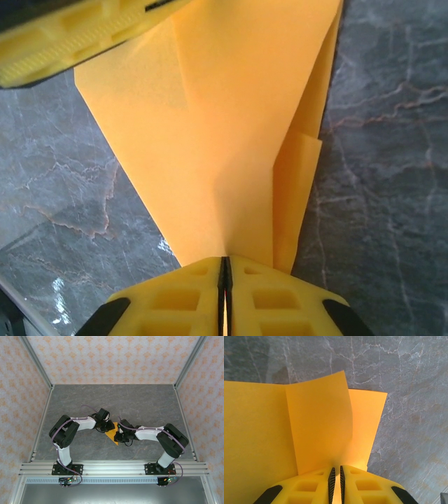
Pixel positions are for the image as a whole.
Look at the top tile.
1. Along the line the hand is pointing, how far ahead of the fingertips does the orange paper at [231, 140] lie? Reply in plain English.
The forward offset of the orange paper at [231, 140] from the gripper's fingertips along the gripper's axis is 0.5 centimetres.
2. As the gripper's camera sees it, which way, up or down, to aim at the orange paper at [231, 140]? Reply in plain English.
As shown by the wrist cam, the gripper reaches the orange paper at [231, 140] in aim by moving up.
